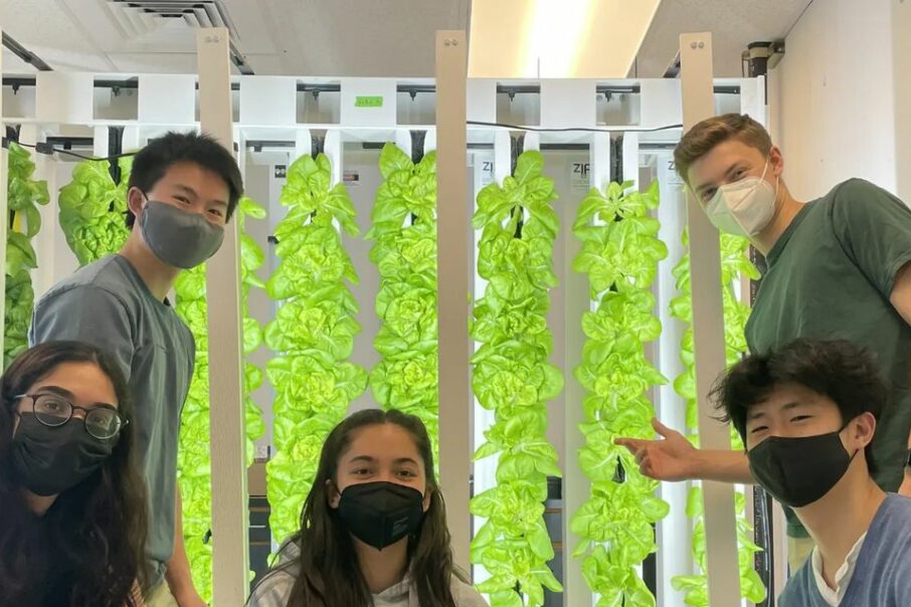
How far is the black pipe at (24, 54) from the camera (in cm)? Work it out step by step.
Edge pixels: (1, 34), (52, 71)
Real size ≈ 16.9 cm
Size in pixels = √((52 - 1)² + (71 - 34)²) = 63 px
Focal length ≈ 940 px
Distance = focal length × real size / size in pixels = 940 × 16.9 / 63 = 252.2 cm
